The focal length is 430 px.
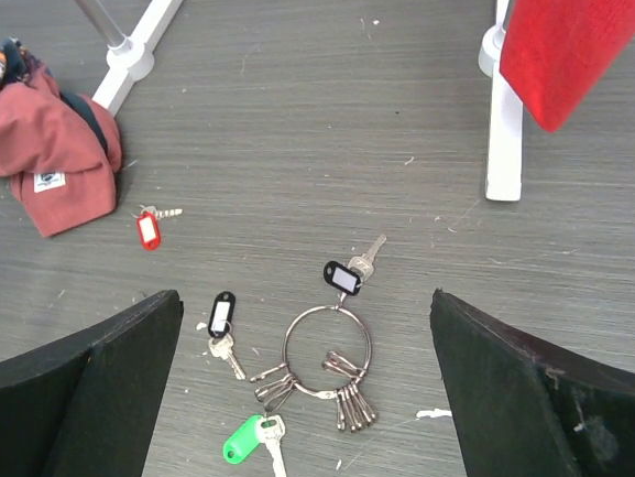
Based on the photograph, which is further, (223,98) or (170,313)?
(223,98)

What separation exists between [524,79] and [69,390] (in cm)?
35.2

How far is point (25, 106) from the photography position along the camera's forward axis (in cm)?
47.2

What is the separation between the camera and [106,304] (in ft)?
1.521

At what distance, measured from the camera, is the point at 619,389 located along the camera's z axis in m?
0.063

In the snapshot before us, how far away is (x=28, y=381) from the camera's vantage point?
71mm

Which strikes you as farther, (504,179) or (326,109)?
(326,109)

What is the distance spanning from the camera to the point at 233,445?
374 mm

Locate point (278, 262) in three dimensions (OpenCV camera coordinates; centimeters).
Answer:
(-3.9, 2.5, 43.9)

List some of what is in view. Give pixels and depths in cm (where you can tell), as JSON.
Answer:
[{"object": "green key", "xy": [244, 438], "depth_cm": 37.4}, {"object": "ring", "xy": [327, 351]}, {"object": "black key", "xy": [222, 314], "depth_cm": 42.5}]

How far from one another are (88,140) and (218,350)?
11.07 inches

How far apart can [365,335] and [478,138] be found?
233mm

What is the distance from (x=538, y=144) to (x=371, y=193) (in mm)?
171

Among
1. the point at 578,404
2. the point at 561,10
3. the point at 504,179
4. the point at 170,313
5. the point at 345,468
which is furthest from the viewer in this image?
the point at 504,179

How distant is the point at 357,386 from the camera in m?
0.375

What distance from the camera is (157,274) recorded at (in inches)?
18.28

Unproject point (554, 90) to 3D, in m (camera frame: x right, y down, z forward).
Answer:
(0.167, -0.104, 0.309)

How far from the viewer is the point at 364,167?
1.518 feet
